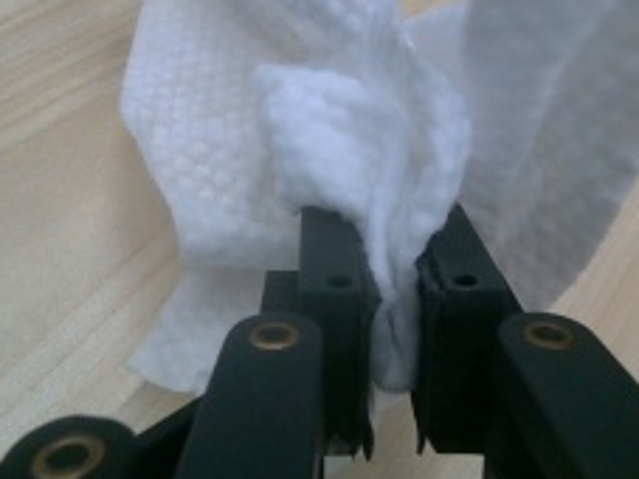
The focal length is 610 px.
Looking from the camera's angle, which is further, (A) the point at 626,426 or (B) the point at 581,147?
(B) the point at 581,147

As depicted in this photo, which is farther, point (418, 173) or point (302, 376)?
point (418, 173)

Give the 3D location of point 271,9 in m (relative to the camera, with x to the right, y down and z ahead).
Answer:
(-0.009, -0.043, 0.112)

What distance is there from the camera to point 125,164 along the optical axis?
0.451 feet

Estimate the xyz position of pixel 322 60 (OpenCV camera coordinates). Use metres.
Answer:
(0.001, -0.032, 0.107)

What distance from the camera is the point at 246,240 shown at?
0.102 meters

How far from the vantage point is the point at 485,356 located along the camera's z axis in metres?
0.075

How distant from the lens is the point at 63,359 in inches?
4.64

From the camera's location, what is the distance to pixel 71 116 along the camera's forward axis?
0.454 feet

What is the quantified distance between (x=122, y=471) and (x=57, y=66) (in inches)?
4.54

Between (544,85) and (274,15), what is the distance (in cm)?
5.1

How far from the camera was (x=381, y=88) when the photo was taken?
9.8 centimetres

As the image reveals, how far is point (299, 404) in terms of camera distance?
2.34 inches

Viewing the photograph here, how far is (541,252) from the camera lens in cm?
10.8

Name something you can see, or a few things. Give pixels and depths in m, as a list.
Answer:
- crumpled white wet wipe [327, 100]: 0.099 m

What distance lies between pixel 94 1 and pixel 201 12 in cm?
5.0

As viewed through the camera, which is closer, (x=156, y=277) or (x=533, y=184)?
(x=533, y=184)
